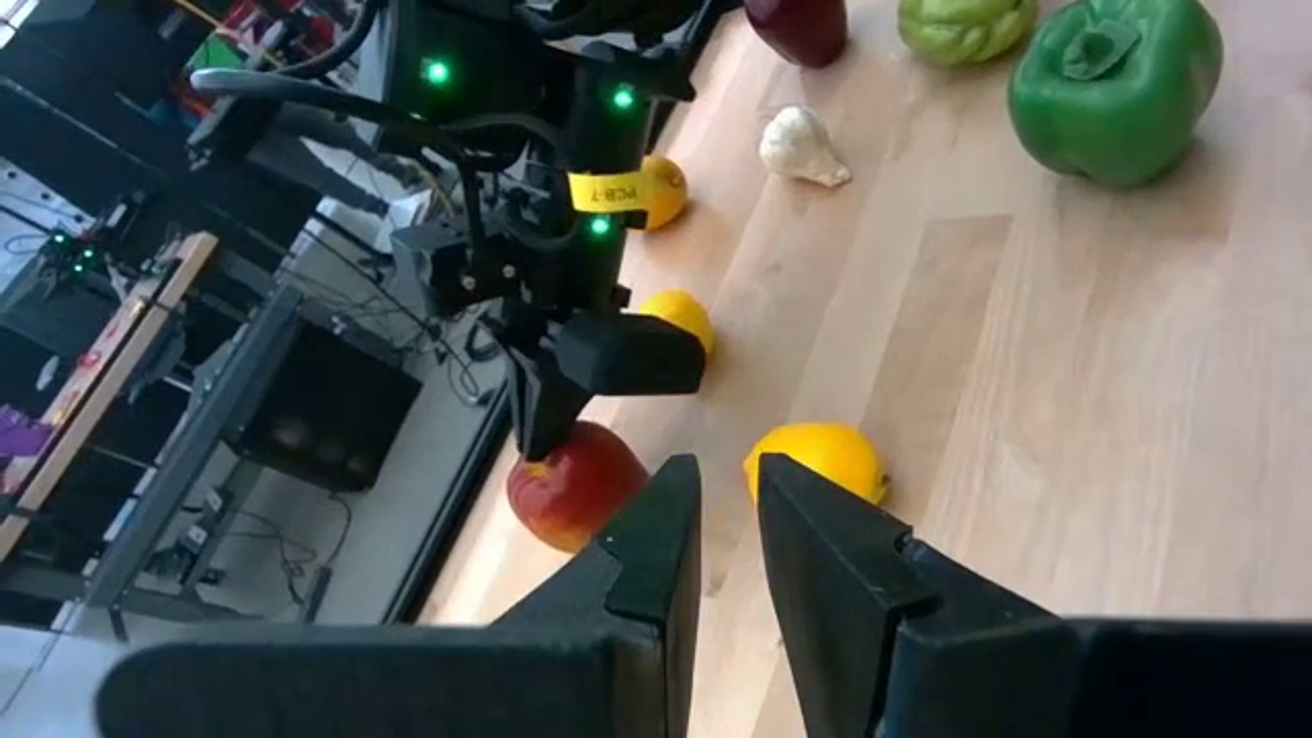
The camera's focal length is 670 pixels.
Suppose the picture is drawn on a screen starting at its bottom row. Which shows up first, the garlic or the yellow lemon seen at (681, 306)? The yellow lemon
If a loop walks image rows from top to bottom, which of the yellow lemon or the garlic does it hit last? The yellow lemon
